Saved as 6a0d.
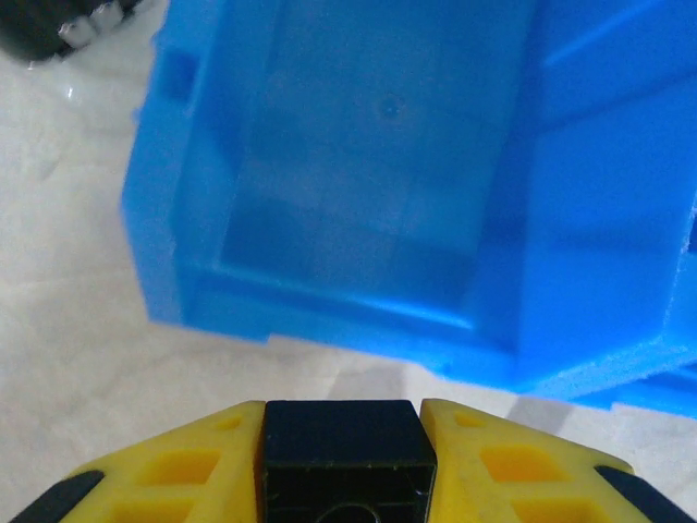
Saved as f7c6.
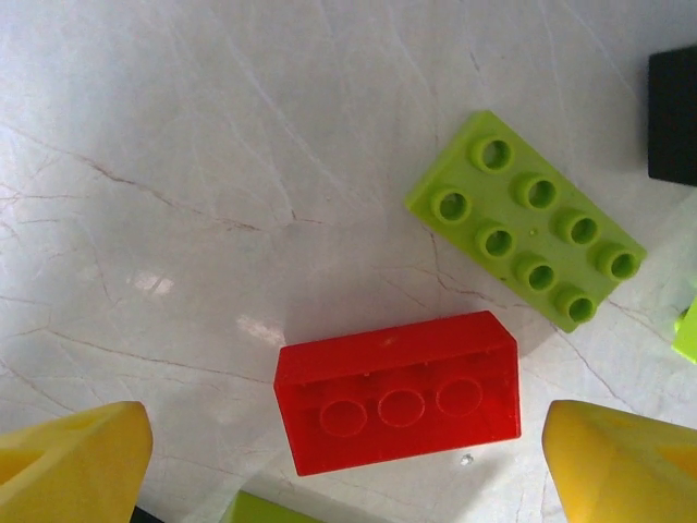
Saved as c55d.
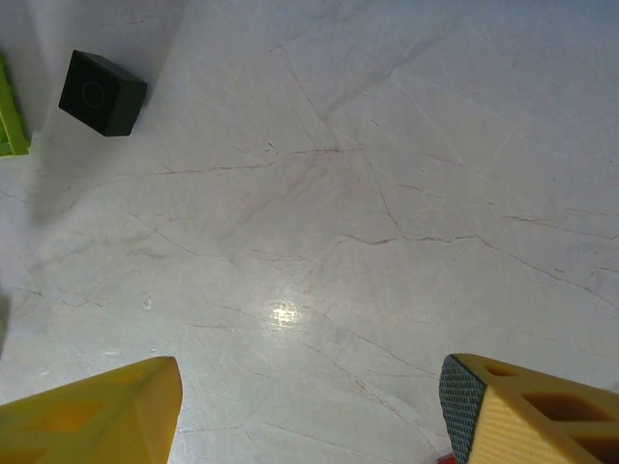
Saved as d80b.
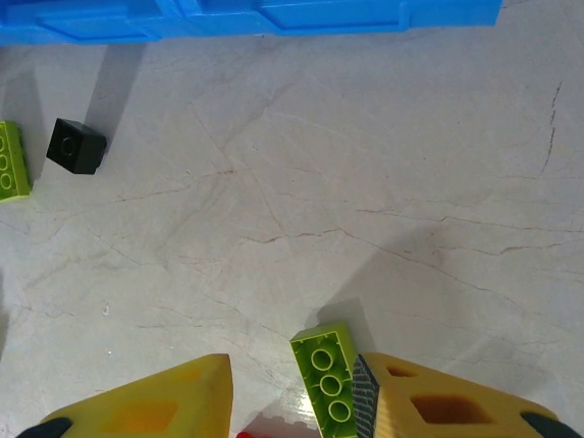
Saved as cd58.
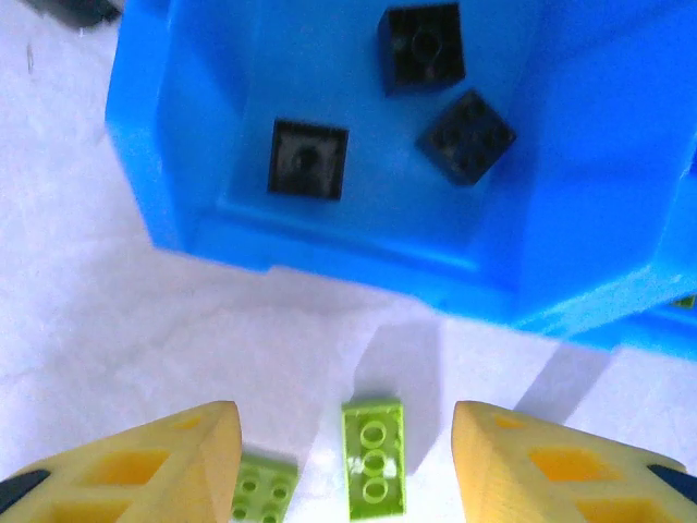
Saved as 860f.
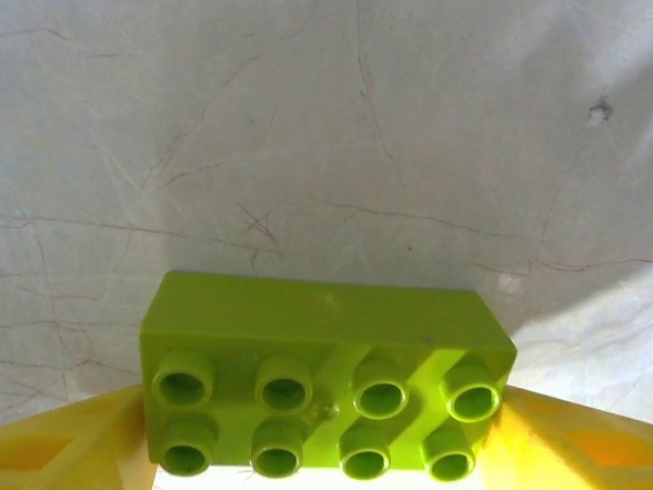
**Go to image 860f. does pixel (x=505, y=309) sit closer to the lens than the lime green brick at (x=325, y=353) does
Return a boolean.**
false

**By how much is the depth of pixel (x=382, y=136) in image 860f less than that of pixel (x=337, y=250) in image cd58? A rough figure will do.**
9 centimeters

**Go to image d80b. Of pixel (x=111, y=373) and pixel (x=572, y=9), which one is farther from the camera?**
pixel (x=111, y=373)

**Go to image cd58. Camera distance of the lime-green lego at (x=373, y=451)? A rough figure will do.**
~22 centimeters

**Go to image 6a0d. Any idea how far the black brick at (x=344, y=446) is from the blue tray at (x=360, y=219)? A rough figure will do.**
~15 centimeters

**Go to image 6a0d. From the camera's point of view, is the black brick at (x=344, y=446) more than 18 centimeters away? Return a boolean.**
false

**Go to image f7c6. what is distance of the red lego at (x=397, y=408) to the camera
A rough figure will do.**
~12 centimeters

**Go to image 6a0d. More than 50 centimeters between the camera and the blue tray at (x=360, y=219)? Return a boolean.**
false

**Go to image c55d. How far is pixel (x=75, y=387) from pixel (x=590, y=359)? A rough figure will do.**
~23 centimeters

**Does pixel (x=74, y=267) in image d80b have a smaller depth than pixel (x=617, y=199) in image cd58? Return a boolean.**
false

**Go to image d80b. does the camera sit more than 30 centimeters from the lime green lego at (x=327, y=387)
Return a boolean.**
false

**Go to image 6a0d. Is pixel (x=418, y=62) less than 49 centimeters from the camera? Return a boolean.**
true

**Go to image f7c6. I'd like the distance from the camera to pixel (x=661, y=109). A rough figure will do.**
~11 centimeters

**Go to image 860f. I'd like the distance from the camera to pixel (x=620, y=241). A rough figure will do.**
~9 centimeters

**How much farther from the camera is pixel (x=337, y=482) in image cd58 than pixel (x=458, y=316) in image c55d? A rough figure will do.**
3 centimeters

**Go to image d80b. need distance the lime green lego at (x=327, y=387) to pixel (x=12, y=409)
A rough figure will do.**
~33 centimeters

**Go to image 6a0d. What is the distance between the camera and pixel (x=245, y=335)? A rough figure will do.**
~15 centimeters

